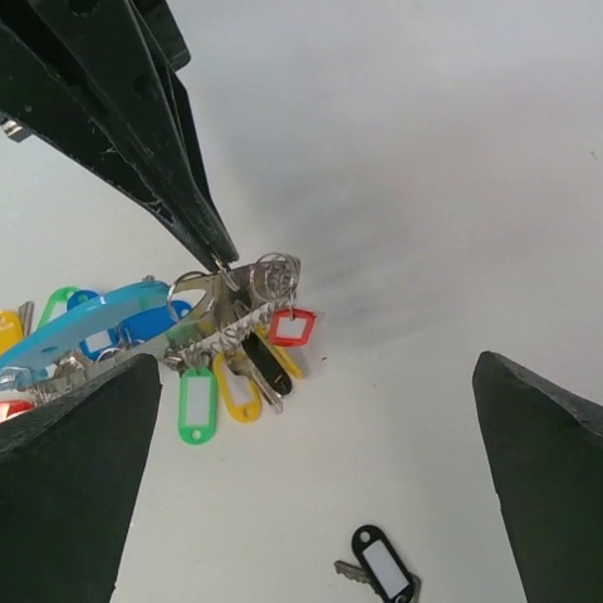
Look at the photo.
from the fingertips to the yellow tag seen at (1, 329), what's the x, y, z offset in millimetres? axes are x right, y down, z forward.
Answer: (-200, 0, 189)
